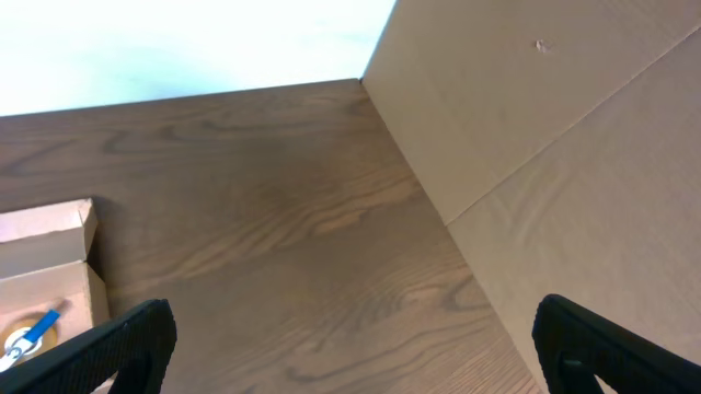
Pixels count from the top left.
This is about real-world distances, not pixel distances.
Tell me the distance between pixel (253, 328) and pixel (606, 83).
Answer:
57.7cm
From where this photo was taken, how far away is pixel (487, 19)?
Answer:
54.3cm
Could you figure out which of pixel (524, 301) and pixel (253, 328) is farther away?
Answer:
Pixel (524, 301)
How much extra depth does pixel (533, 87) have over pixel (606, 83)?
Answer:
8.0cm
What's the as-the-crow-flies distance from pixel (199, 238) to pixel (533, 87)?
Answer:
55.9cm
